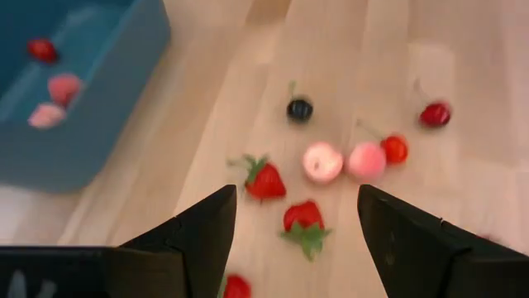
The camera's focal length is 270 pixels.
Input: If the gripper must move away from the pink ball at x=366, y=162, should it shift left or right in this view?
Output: left
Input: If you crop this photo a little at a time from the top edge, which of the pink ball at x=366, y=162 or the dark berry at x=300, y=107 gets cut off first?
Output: the dark berry
